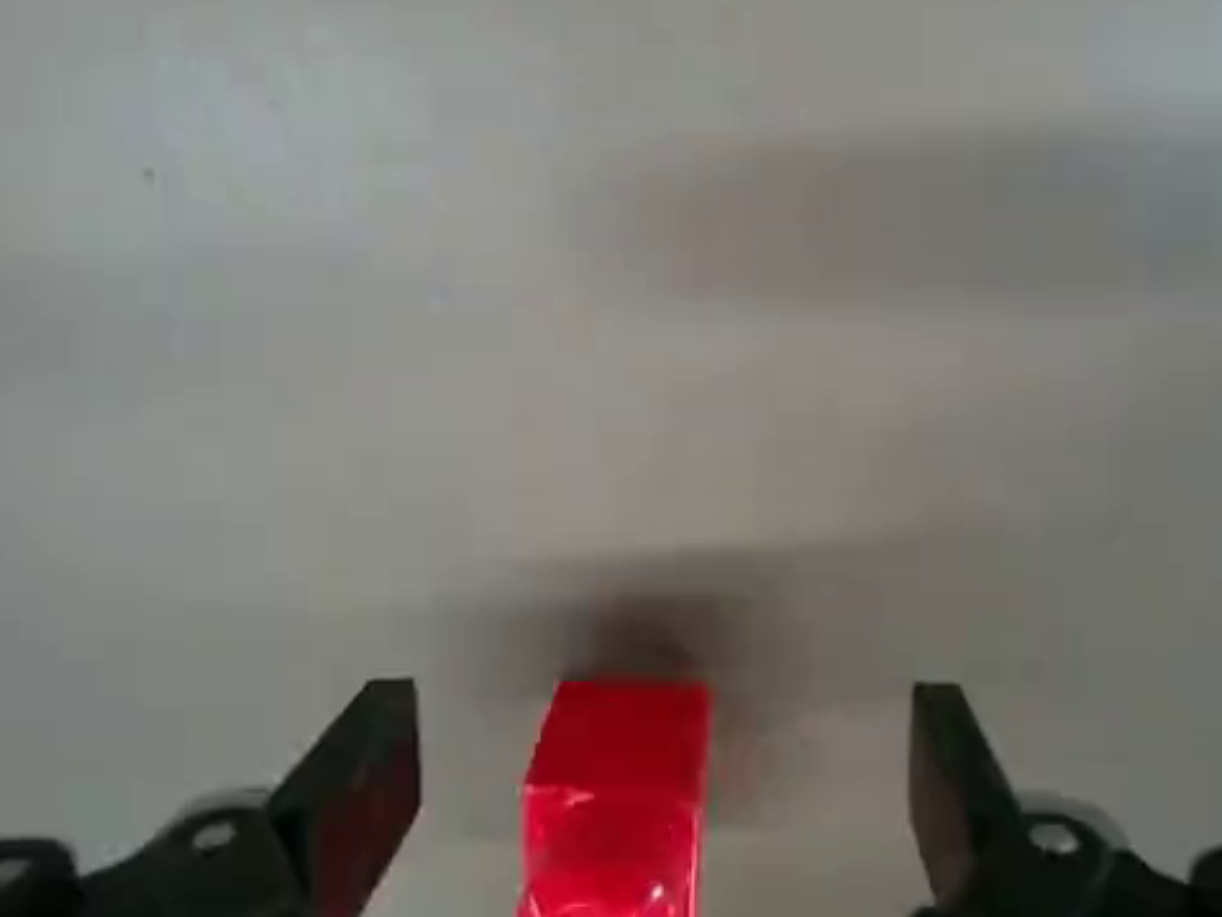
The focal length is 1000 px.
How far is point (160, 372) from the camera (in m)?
0.180
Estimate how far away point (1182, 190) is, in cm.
17.1
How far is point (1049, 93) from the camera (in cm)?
16.7
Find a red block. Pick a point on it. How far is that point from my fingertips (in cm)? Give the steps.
Where the fingertips would meet: pixel (669, 710), depth ≈ 15.6 cm
Red block: pixel (621, 820), depth ≈ 15.9 cm
Forward = object depth - fingertip depth = 15.9 - 15.6 = 0.3 cm
Right of the fingertips ≈ -0.8 cm
Down from the fingertips ≈ 1.9 cm
Distance = sqrt(forward^2 + right^2 + down^2) = sqrt(0.3^2 + (-0.8)^2 + 1.9^2) = 2.1 cm
